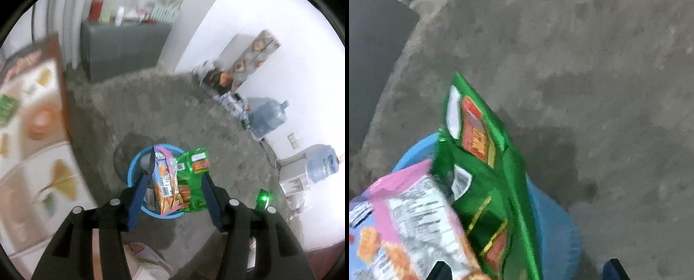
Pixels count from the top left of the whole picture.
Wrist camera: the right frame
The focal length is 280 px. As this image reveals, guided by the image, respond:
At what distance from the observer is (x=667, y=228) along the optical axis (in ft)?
1.161

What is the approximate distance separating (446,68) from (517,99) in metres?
0.273

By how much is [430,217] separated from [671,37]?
49.8 cm

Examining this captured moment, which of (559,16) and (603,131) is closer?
(603,131)

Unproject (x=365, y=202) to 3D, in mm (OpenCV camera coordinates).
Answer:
(-162, 57, 248)

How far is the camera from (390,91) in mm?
852

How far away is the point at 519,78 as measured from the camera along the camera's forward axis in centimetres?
57.9

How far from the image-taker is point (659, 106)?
41.9 cm

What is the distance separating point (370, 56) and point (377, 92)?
0.423 feet

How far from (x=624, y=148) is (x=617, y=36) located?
23.2cm

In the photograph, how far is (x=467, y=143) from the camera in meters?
0.231

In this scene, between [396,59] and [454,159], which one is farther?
[396,59]

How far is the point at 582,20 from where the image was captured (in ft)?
1.799

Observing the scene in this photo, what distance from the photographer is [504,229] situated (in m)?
0.228

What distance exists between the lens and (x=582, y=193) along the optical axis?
43.8cm

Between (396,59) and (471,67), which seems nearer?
(471,67)

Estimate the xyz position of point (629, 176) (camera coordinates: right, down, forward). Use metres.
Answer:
(0.169, 0.053, 0.408)
